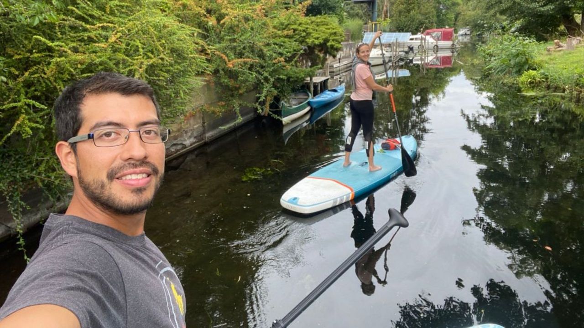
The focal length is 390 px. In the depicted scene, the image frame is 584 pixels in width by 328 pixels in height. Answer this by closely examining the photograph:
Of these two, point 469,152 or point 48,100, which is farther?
point 469,152

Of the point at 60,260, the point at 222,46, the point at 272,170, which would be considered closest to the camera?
the point at 60,260

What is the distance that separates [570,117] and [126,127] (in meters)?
13.6

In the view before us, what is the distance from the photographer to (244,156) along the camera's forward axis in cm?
924

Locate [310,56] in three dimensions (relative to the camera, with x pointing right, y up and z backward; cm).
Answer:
(65, 388, -1408)

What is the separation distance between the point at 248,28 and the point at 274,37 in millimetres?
1539

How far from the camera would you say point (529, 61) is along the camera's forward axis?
16797 millimetres

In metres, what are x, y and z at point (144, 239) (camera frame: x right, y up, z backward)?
(-0.50, -0.26, -1.33)

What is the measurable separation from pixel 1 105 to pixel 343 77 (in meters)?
20.2

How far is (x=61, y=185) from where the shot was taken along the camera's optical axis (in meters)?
5.43

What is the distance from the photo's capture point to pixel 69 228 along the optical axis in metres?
1.08

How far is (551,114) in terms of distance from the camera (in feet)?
39.3

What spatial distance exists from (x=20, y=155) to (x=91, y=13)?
2.13 meters

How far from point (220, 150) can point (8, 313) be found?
905cm

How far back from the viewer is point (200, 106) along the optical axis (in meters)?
9.80

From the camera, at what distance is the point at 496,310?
3898mm

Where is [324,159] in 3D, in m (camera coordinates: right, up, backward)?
(0.72, 0.11, -8.64)

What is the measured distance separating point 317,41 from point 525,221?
8.78 meters

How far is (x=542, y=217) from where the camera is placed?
18.8 feet

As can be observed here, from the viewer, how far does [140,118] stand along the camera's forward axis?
4.08 feet

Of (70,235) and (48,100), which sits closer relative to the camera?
(70,235)

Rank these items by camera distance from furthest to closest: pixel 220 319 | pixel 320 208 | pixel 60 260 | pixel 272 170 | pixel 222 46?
pixel 222 46, pixel 272 170, pixel 320 208, pixel 220 319, pixel 60 260
